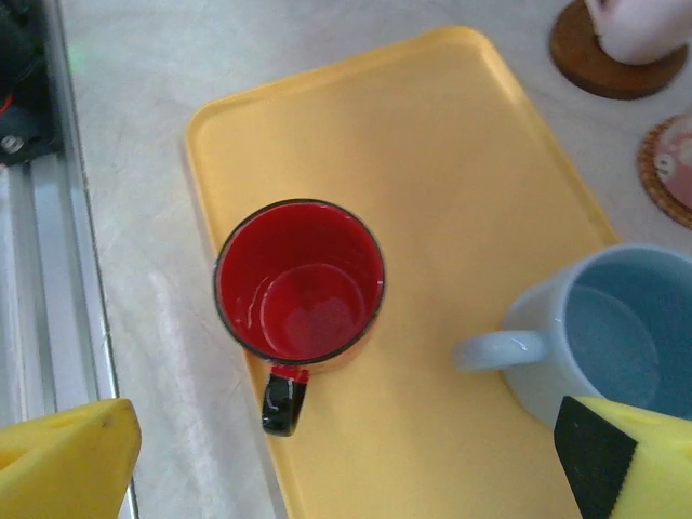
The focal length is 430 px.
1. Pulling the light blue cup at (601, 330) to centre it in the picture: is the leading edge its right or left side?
left
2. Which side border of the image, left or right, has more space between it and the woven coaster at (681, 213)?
left
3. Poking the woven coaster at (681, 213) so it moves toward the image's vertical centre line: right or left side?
right
